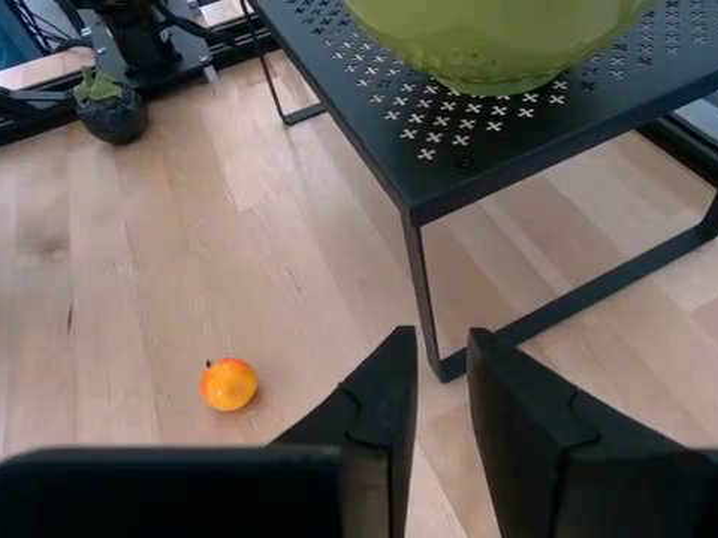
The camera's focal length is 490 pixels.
> What do the fingertips have to move, sideways, up/down and forward/back, to reach the orange-yellow fruit near (228, 383)? Give it in inches.
4.4 in to the left; 4.3 in down; 5.8 in forward.
> Gripper needs to face the green colander near (494, 45). What's the shift across and up/down? Give it in inches.
0.8 in to the right; 2.7 in up.
> Would the gripper still be short of the green colander near (494, 45) after advancing 1.5 in in the direction it points?
Yes.
